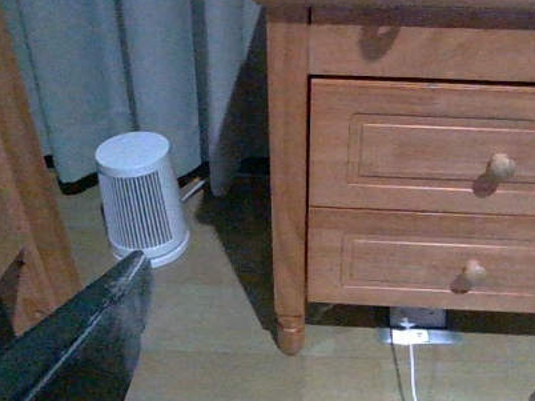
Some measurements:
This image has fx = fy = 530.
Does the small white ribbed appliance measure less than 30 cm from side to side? Yes
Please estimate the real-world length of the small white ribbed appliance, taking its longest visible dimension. I'd put the small white ribbed appliance at 21.8 cm.
